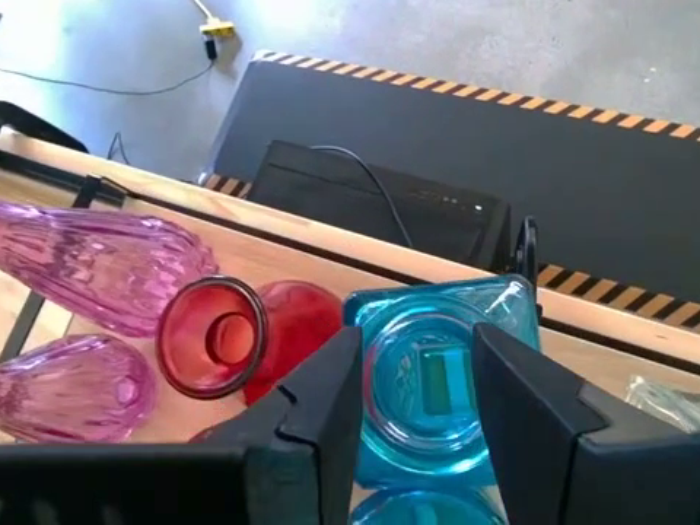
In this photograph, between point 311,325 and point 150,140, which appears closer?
point 311,325

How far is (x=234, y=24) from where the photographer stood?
1673 mm

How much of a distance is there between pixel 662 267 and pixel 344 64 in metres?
1.082

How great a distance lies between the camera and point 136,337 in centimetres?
28.5

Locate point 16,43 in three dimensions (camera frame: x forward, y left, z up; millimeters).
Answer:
(1952, 1340, 884)

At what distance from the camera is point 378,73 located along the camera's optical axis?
57.41 inches

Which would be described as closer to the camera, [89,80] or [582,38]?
[582,38]

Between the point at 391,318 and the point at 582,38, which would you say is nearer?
the point at 391,318

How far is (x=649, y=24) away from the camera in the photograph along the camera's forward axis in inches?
50.44

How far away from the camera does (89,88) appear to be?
178.5cm

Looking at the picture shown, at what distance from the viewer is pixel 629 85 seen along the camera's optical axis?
125.6cm

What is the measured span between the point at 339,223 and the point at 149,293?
1.931ft

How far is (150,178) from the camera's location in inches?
19.55

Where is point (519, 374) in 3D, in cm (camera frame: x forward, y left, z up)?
(7.6, -2.8, -1.8)

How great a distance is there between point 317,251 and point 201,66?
4.932ft

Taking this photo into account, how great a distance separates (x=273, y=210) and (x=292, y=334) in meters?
0.265

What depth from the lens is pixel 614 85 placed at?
126.6cm

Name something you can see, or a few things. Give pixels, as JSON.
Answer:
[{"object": "turquoise-blue glass vase", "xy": [436, 387]}]
